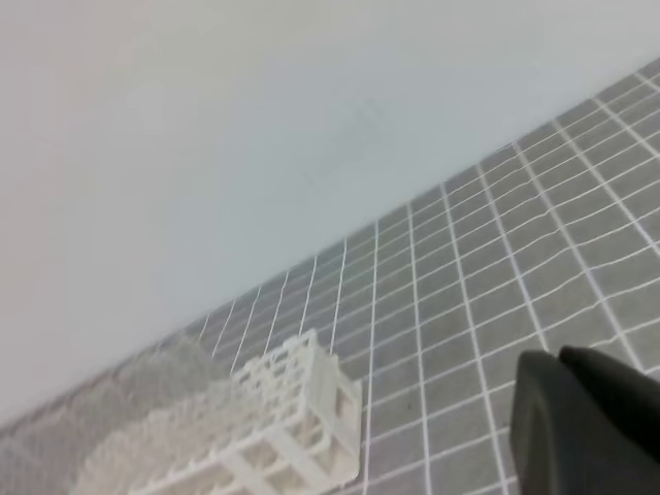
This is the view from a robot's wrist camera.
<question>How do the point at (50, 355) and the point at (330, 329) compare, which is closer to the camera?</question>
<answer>the point at (330, 329)</answer>
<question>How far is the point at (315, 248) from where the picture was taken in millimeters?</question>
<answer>846 millimeters</answer>
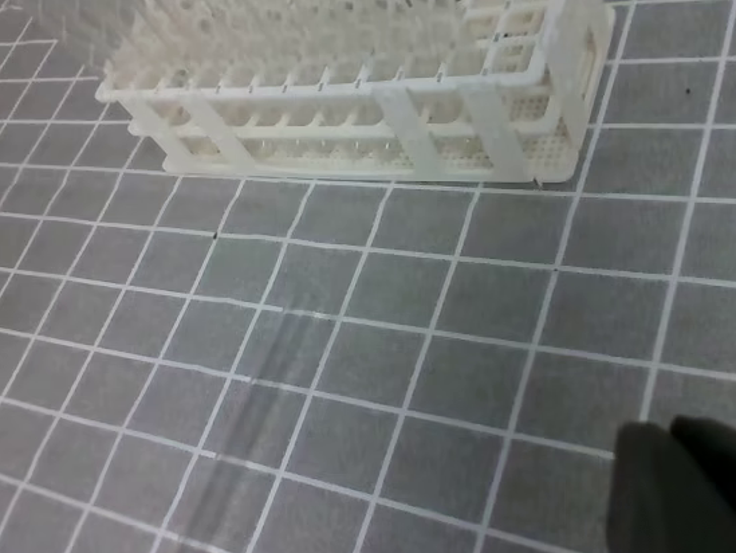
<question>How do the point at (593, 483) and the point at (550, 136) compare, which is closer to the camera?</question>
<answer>the point at (593, 483)</answer>
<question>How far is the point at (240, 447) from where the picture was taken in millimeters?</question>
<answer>369 millimeters</answer>
